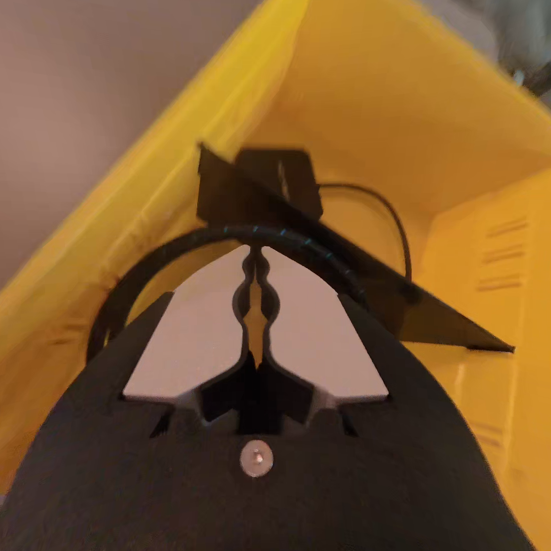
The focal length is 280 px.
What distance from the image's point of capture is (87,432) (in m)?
0.055

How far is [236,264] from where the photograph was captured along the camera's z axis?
0.361ft

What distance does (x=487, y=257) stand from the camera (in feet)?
0.670

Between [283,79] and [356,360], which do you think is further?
[283,79]

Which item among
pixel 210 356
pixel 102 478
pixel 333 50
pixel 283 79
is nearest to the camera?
pixel 102 478

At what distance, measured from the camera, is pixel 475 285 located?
0.200 m

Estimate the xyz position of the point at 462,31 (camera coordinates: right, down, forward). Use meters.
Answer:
(0.254, -0.337, 0.391)

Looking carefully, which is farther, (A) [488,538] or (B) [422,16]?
(B) [422,16]

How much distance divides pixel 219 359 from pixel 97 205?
5.6 cm

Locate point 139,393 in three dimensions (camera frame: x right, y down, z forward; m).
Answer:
(-0.032, 0.027, 0.063)

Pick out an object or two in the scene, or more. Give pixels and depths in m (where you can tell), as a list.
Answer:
- thin black wire (398, 223)
- switch (272, 184)
- yellow bin (391, 98): 0.201 m

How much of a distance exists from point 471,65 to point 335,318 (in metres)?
0.192

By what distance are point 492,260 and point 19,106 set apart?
331 millimetres

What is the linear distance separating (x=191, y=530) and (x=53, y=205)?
191mm

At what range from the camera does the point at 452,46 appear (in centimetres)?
16.9

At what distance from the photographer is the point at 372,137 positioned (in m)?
0.230

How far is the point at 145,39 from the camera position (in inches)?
8.28

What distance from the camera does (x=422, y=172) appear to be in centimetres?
24.3
